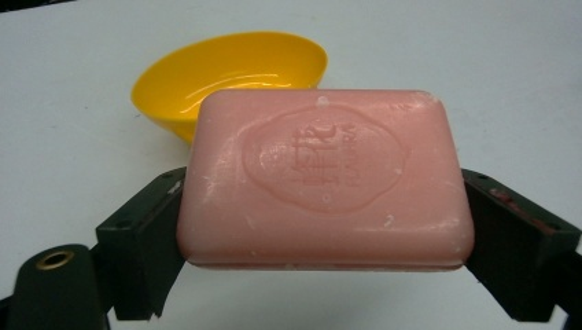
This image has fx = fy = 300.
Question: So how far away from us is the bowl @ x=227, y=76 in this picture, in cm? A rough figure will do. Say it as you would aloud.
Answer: twenty-three centimetres

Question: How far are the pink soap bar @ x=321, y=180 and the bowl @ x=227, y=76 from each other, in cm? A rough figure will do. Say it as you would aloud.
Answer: eighteen centimetres

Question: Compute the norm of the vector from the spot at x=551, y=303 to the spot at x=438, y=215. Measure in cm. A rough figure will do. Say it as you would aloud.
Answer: three centimetres

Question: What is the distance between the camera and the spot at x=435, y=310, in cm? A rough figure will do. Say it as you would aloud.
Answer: seventeen centimetres

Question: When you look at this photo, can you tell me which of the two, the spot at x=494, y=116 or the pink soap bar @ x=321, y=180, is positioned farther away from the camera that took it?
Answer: the spot at x=494, y=116

